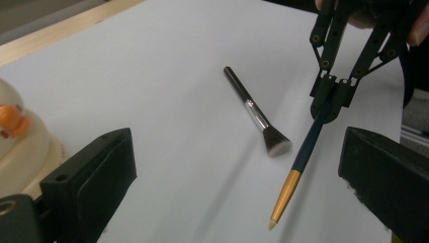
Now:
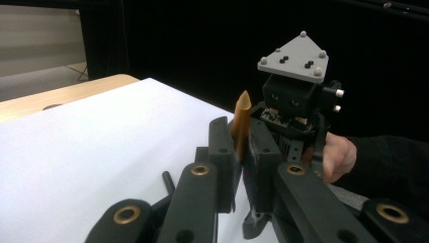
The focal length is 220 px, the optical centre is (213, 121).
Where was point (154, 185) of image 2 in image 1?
[217, 81]
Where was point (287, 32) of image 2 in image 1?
out of view
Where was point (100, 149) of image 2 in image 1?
[157, 53]
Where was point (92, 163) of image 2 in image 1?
[153, 66]
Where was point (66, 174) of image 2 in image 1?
[133, 77]
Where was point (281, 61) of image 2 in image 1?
moved
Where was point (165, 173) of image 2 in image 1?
[227, 69]
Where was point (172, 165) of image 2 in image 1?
[231, 62]
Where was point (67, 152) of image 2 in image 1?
[127, 58]
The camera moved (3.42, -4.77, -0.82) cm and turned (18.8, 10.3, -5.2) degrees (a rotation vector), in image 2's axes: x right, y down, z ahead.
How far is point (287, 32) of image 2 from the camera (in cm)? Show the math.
Same point in image 1: out of view, so can't triangulate
Depth ≈ 89.2 cm
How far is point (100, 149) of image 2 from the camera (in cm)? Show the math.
Same point in image 1: (157, 53)
Lens distortion: small
Without the rotation = (157, 53) rotated by (-18.8, -10.3, 5.2) degrees = (120, 119)
Parallax in y = 119 − 149 = -30 px
Pixels from centre = 119 − 121 = -2 px
Depth = (focal length × move down − pixels from centre × move ahead) / parallax = (220 × (-4.77) − (-2) × (-0.82)) / (-30) = (-1049.4 − 1.64) / (-30) = -1051.04 / (-30) = 35.0 cm
